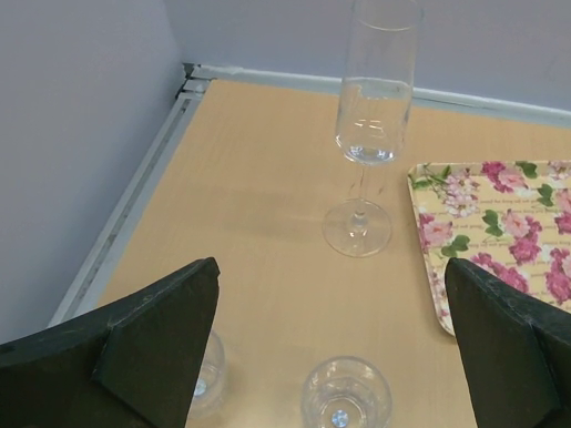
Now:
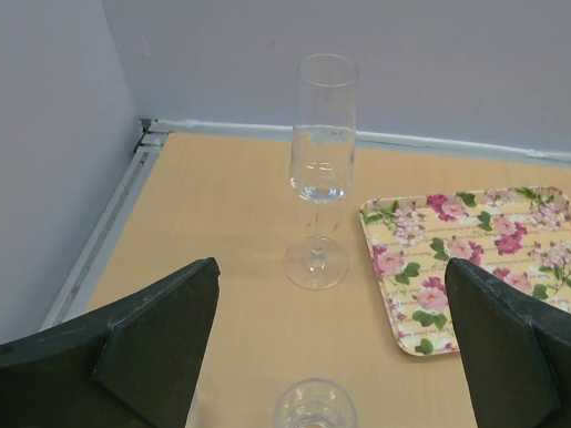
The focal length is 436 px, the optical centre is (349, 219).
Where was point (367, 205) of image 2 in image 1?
[416, 169]
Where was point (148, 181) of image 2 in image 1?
[187, 129]
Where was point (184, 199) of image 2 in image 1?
[224, 150]
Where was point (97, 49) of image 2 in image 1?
out of view
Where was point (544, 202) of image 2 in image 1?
out of view
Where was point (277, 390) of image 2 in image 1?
[308, 360]
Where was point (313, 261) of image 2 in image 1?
[354, 226]
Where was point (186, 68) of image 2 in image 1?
[231, 9]
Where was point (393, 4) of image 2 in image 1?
out of view
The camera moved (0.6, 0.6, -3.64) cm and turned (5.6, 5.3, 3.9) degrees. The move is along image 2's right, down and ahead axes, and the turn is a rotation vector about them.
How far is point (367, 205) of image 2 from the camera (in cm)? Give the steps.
In image 1: (416, 169)
Lens distortion: small
With the camera's turn undone = (416, 169) rotated by (-5.6, -5.3, -3.9) degrees = (373, 209)
Parallax in x = 373 - 367 = 6 px, too small to triangulate
Estimated depth ~ 55.6 cm
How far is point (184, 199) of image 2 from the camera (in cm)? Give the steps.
In image 1: (224, 150)
Lens distortion: small
With the camera's turn undone = (224, 150) rotated by (-5.6, -5.3, -3.9) degrees = (177, 202)
Parallax in x = 177 - 184 = -7 px, too small to triangulate
Estimated depth ~ 55.5 cm
